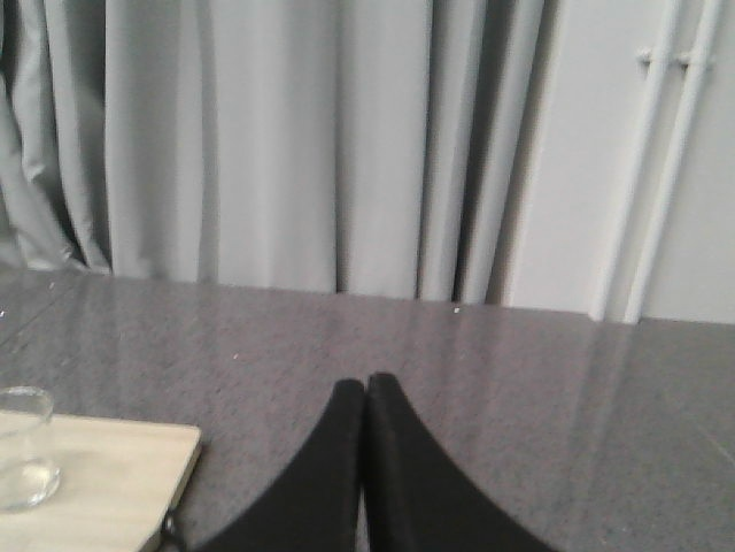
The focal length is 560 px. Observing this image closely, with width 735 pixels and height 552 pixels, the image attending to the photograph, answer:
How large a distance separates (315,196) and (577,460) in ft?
1.403

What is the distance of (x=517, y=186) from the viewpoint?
2.459ft

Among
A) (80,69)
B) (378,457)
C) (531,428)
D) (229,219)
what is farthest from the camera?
(229,219)

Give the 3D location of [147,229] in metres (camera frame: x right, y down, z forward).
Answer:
(-0.292, -0.045, 0.735)

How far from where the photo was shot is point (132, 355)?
0.558 m

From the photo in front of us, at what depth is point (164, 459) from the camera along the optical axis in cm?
40.0

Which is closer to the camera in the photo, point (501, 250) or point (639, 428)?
point (639, 428)

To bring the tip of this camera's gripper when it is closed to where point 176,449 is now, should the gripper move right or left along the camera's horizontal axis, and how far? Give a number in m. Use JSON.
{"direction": "left", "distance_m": 0.143}

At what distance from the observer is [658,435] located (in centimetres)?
52.9

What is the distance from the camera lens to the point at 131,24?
64.1 cm

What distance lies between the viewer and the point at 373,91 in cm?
69.1

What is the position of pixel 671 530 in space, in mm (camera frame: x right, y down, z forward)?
(219, 194, 414)

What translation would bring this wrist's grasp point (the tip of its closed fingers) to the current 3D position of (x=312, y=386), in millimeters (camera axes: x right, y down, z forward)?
(-57, 86, 422)

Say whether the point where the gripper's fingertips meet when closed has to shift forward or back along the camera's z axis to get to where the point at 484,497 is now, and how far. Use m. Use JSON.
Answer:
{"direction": "back", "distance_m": 0.044}

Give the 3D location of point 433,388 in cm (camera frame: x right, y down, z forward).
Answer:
(6.2, 12.4, 56.1)

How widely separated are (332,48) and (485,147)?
227mm

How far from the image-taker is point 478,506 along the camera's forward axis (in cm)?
7.1

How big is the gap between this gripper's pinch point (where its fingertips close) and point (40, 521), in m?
0.320

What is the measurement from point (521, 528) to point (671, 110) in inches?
29.72

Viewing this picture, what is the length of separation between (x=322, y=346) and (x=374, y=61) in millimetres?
344

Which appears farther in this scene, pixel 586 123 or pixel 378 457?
pixel 586 123

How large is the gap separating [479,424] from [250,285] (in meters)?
0.388

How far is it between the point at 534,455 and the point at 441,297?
0.323m

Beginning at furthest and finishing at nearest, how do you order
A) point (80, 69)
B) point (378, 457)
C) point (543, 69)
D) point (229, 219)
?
point (229, 219), point (543, 69), point (80, 69), point (378, 457)

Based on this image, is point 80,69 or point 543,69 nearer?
point 80,69

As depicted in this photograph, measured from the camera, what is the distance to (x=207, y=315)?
2.159 ft

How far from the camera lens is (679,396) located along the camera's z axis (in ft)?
1.977
